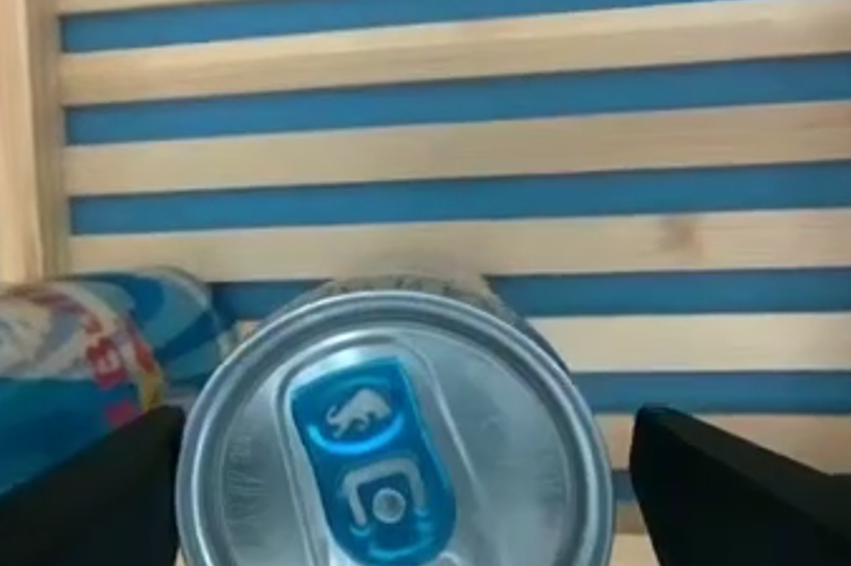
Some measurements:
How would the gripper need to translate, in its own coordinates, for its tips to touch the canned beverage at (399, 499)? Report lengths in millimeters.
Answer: From the current fingertip position, the canned beverage at (399, 499) is reached by moving 3 millimeters to the left, 0 millimeters down and 12 millimeters back.
